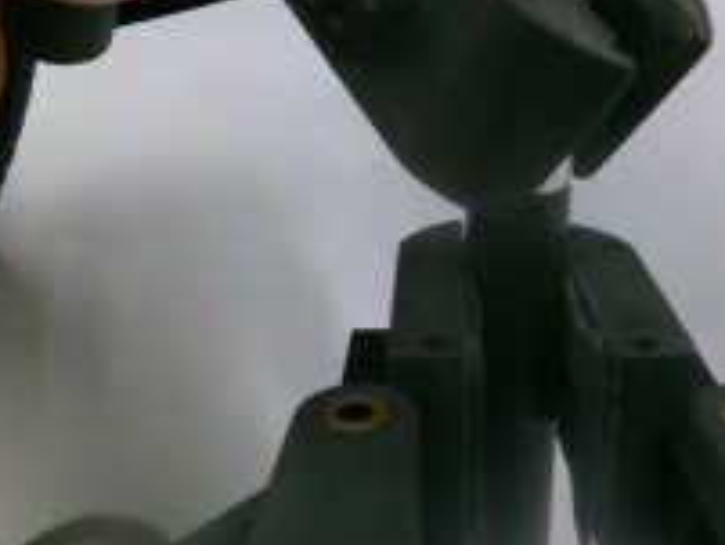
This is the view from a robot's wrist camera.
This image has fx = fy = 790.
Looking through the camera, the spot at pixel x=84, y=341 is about 10 in away.
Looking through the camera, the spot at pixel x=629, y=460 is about 3 in away.
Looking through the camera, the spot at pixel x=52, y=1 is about 7 in away.
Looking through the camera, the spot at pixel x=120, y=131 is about 15 in away.
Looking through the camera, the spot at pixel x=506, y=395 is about 3 in away.
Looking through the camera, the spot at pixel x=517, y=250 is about 3 in away.
